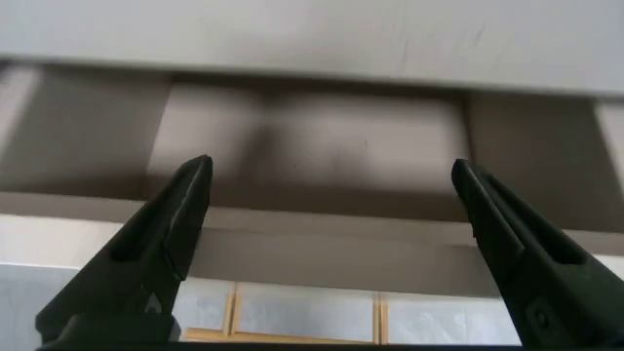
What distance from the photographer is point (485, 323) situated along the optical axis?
584 mm

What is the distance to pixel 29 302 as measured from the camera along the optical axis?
23.45 inches

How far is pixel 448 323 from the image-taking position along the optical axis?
58.0 centimetres

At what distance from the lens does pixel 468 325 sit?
0.58m

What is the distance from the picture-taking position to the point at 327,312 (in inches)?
23.08

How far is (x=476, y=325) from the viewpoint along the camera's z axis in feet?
1.90
